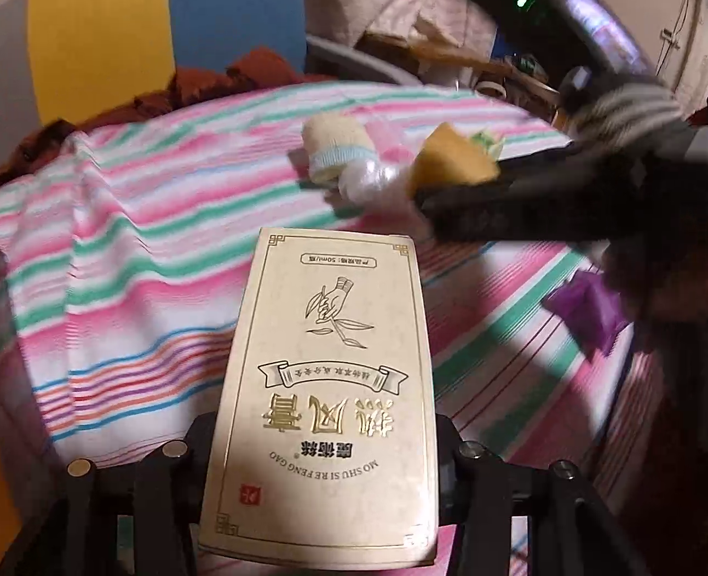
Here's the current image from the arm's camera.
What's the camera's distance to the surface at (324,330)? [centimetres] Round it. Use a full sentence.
Along the camera's viewing axis, the surface at (324,330) is 9 cm out.
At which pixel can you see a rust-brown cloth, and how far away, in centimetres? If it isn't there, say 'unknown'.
(220,81), 40 cm
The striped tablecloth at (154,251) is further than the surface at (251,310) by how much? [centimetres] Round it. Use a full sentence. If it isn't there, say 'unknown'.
The depth gap between the surface at (251,310) and the farther striped tablecloth at (154,251) is 9 cm.
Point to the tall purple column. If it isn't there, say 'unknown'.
unknown
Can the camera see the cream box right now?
Yes
